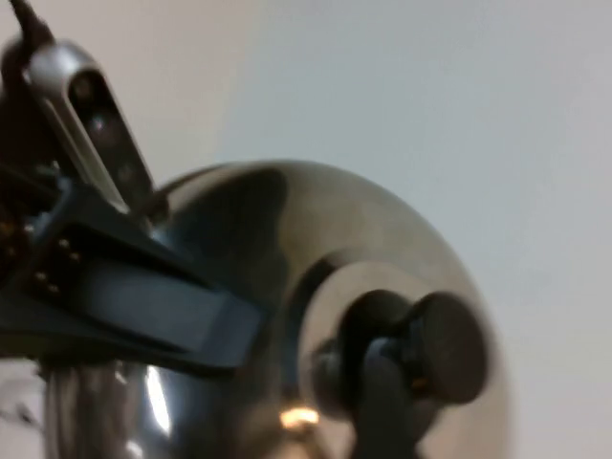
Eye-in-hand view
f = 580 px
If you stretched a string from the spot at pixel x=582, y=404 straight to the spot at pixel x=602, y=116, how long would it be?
Approximately 270 mm.
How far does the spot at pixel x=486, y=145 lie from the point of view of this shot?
Approximately 622 mm.
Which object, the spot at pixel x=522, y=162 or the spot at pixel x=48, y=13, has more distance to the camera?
The spot at pixel x=48, y=13.
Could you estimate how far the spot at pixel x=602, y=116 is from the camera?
Approximately 556 mm.
